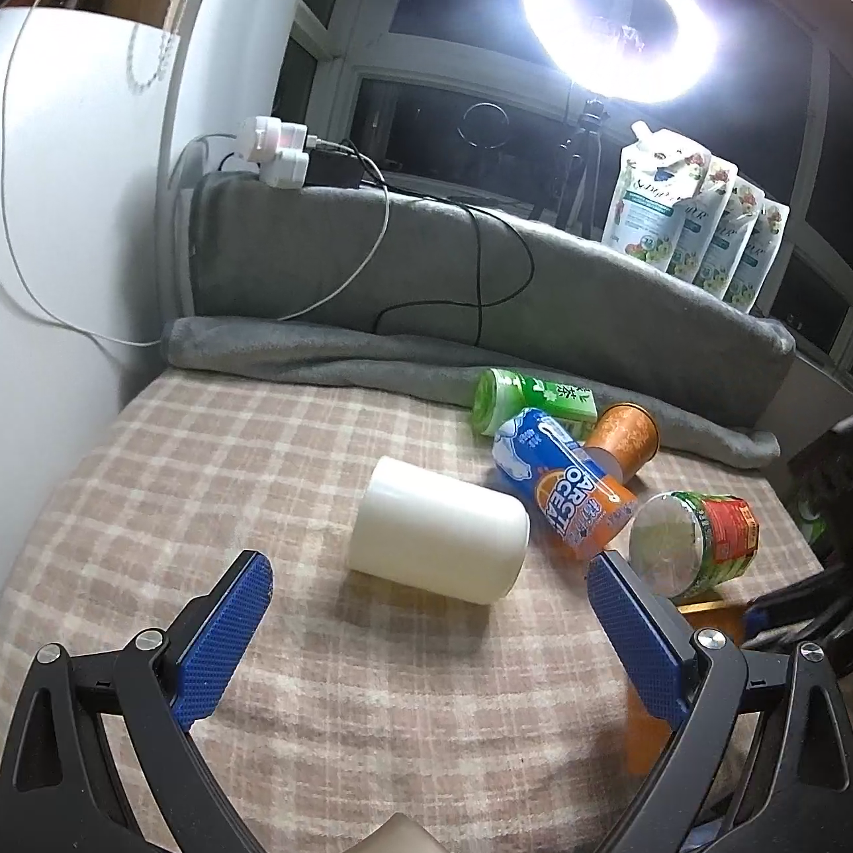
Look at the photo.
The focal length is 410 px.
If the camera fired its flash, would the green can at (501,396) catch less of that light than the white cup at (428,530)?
Yes.

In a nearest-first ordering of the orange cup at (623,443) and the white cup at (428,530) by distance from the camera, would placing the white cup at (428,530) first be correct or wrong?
Correct.

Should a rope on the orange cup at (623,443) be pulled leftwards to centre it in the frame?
Yes.

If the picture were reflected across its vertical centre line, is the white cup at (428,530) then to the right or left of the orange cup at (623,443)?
Right.

